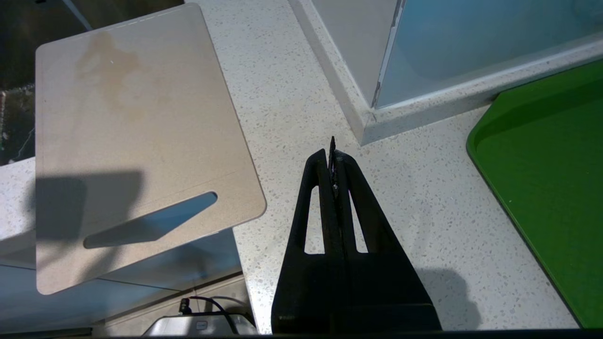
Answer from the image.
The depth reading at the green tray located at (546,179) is 34.0 centimeters.
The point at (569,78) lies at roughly 37.7 centimeters from the camera.
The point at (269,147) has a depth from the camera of 37.0 centimeters.
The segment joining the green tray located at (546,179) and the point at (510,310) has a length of 15.7 centimeters.
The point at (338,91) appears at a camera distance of 38.2 centimeters.
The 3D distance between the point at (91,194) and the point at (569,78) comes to 59.8 centimeters.
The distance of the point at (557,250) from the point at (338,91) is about 29.2 centimeters.
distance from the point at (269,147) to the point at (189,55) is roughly 19.1 centimeters
